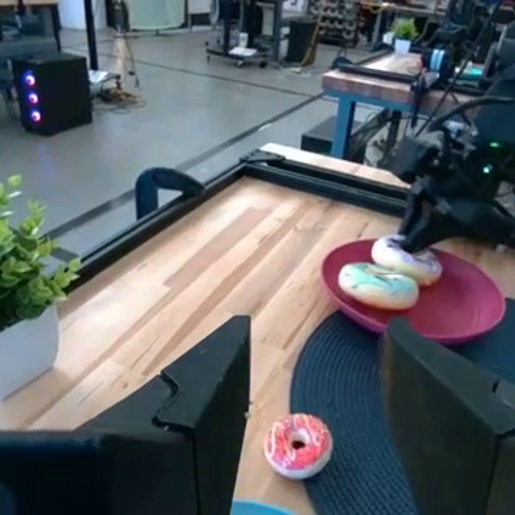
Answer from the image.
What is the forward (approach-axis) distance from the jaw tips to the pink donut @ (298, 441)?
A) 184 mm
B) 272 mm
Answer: A
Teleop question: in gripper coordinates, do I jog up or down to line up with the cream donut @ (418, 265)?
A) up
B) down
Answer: B
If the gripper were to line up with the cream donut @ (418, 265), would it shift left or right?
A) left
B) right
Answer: B
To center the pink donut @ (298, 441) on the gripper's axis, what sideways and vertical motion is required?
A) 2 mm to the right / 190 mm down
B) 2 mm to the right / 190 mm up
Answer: A
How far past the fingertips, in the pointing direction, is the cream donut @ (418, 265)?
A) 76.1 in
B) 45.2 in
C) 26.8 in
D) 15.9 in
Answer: D
